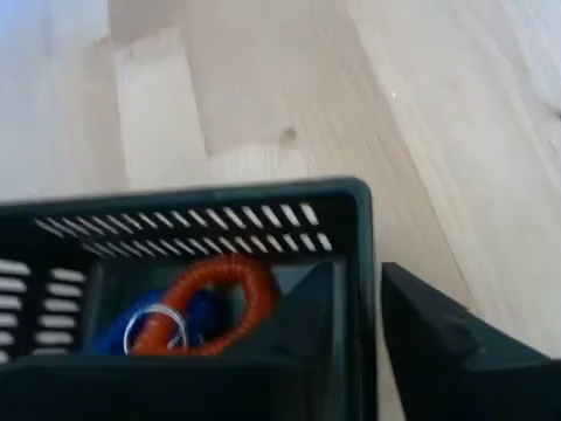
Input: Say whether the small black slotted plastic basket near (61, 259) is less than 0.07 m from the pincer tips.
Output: No.
